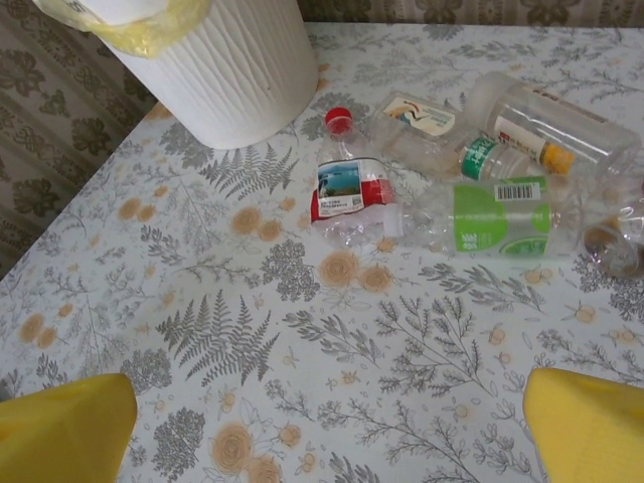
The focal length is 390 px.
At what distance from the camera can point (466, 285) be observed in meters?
0.354

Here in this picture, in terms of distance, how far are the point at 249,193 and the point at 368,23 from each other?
34.3 centimetres

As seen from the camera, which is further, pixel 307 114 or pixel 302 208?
pixel 307 114

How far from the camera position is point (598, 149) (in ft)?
1.070

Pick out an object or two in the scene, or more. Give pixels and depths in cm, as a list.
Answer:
- green-label bottle [499,216]: 31.5 cm
- longer orange-capped bottle [549,126]: 35.2 cm
- white-label bottle [418,116]: 39.6 cm
- floral cloth [301,333]: 38.5 cm
- crushed red-label bottle [348,196]: 41.1 cm

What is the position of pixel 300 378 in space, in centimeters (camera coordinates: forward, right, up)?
(36.2, -2.3, -12.7)

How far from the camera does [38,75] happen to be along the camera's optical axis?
0.617 metres

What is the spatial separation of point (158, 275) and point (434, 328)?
339 mm

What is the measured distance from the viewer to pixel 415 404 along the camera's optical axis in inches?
12.54

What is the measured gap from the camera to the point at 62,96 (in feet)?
2.133

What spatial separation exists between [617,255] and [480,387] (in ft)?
0.483

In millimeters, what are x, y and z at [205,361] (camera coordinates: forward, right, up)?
(404, -123, -125)

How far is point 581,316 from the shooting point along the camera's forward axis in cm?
31.0

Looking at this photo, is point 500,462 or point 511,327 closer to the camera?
point 500,462

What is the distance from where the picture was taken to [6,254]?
2.118ft

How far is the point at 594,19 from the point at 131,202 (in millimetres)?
659

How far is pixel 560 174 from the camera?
340 mm

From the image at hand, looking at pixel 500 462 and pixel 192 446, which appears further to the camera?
pixel 192 446
